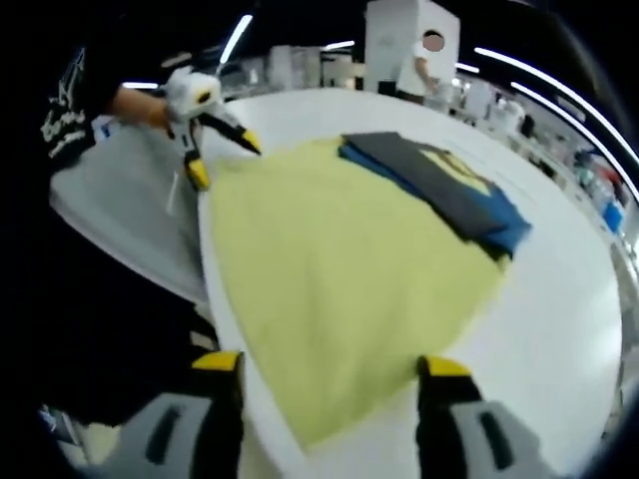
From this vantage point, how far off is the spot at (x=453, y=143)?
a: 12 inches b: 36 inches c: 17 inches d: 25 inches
c
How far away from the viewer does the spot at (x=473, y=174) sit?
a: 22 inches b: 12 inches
b
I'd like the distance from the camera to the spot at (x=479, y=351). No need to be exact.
5 inches.
